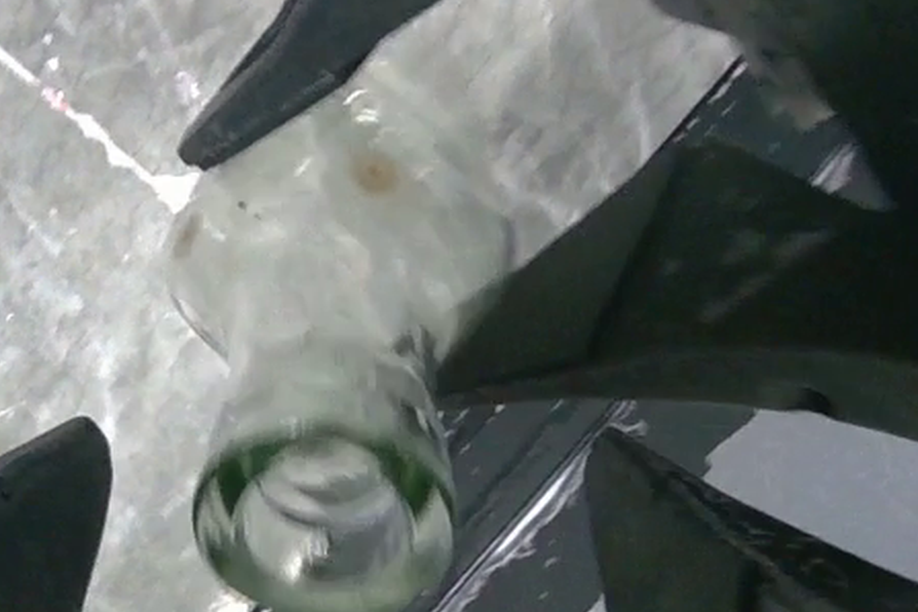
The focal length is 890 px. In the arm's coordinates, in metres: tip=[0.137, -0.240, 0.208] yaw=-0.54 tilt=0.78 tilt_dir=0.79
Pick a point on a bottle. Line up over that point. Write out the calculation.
Bottle: at (337, 469)
Going straight down, the gripper lands at: (345, 433)
Error right in the image ≈ -0.011 m
Error up in the image ≈ 0.010 m, ignoring height (the point only appears below the landing spot because of the viewpoint)
Image right, in the arm's axes = (cos(yaw), sin(yaw)) = (cos(-0.54), sin(-0.54)) = (0.858, -0.514)
Image up, in the arm's axes = (-sin(yaw), cos(yaw)) = (0.514, 0.858)
Move = error right × image right + error up × image up = -0.011 × (0.858, -0.514) + 0.010 × (0.514, 0.858) = (-0.004, 0.014) m
Target = tip + move = (0.137, -0.240) + (-0.004, 0.014) = (0.133, -0.226) m
Distance to move = √((-0.004)² + 0.014²) = 0.015 m
Lined up already (within 0.02 m)? 0.015 < 0.02, so yes
